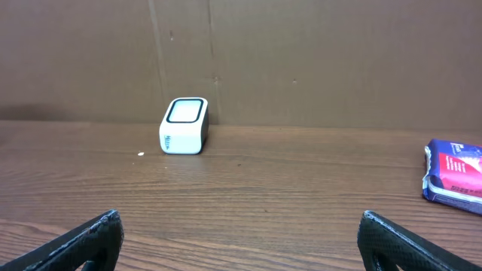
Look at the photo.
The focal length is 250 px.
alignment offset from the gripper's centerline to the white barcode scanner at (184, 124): Left: 12 cm, down: 12 cm
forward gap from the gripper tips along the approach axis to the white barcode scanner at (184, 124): 40 cm
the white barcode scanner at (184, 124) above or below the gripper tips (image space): Above
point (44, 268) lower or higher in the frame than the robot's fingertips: Lower
